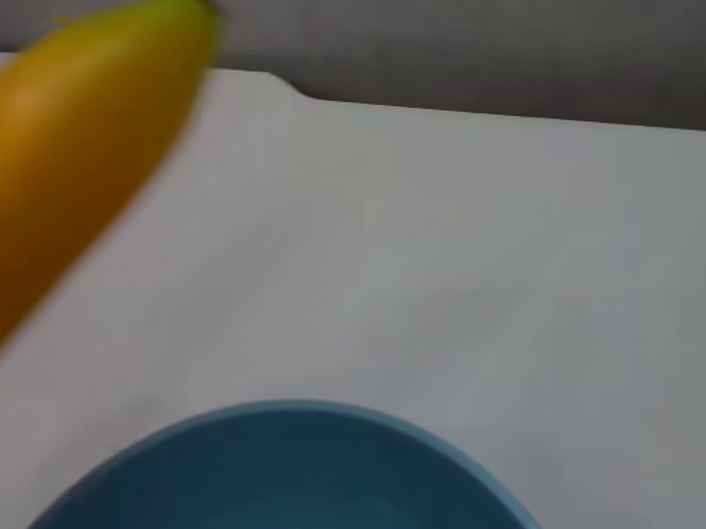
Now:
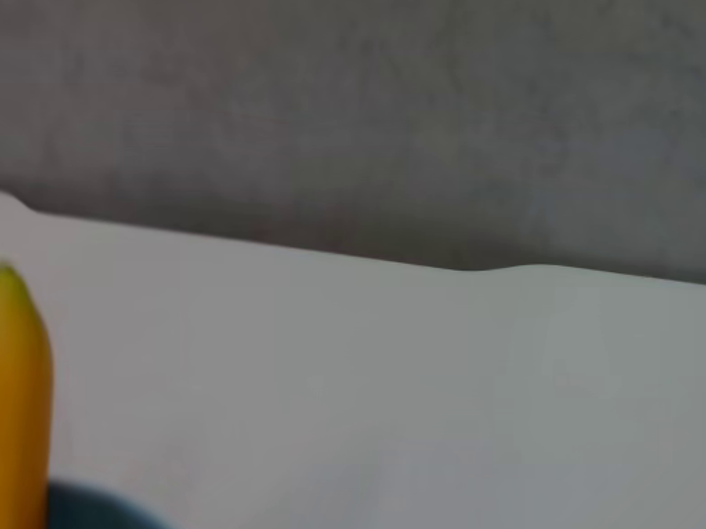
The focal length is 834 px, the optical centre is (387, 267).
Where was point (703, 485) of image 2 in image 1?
out of view
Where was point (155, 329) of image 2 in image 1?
[462, 259]
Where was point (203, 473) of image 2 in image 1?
[566, 475]
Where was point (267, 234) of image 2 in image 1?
[561, 102]
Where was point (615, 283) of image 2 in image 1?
out of view
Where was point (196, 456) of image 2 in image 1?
[552, 450]
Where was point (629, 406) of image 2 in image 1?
out of view
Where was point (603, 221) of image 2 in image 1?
out of view
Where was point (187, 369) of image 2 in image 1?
[512, 319]
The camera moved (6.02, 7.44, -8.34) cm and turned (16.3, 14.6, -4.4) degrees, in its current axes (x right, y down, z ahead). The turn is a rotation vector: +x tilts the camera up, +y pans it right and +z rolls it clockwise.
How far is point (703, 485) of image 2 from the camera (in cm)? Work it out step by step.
Same point in image 1: out of view, so can't triangulate
Depth ≈ 36.1 cm
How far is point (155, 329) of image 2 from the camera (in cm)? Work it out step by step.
Same point in image 1: (462, 259)
Lens distortion: small
With the camera's turn undone = (462, 259) rotated by (-16.3, -14.6, 4.4) degrees = (236, 502)
Disparity in y = 502 - 329 = 173 px
Pixels from centre = 502 - 267 = 235 px
Depth = (focal length * move down - pixels from centre * move ahead) / disparity = (834 * 7.44 - 235 * (-8.34)) / 173 = (6204.96 - (-1959.9)) / 173 = 8164.86 / 173 = 47.2 cm
